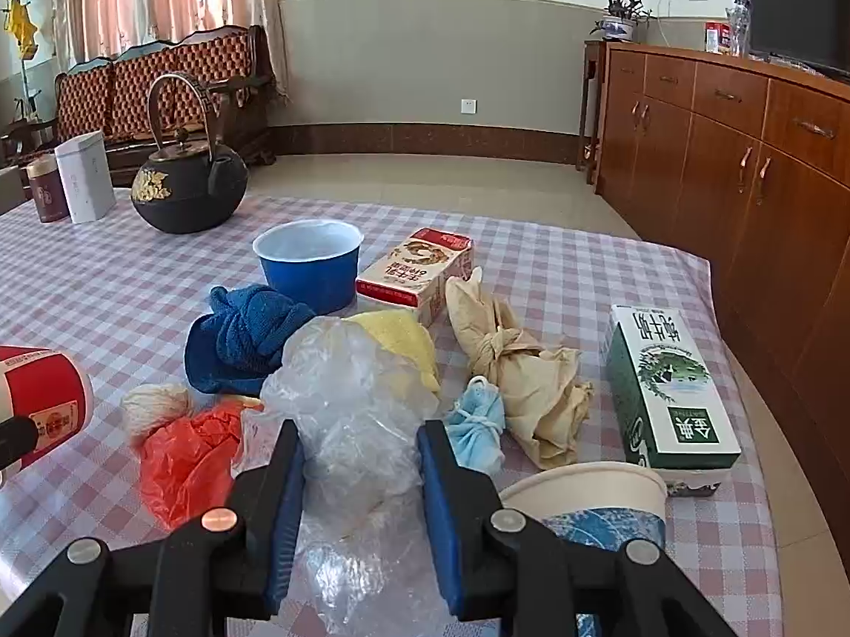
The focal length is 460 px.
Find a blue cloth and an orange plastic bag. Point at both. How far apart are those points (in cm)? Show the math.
Blue cloth: at (233, 344), depth: about 27.7 cm
Orange plastic bag: at (187, 455), depth: about 17.9 cm
Difference in the image plane: about 4.2 cm
Depth difference = 27.7 - 17.9 = 9.8 cm
Total distance = sqrt(difference in the image plane^2 + depth difference^2) = sqrt(4.2^2 + 9.8^2) = 10.7 cm
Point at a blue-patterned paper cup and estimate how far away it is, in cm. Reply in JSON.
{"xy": [607, 505], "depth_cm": 12.5}
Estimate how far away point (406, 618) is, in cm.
10.8
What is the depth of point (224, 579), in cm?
6.6
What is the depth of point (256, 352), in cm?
27.6
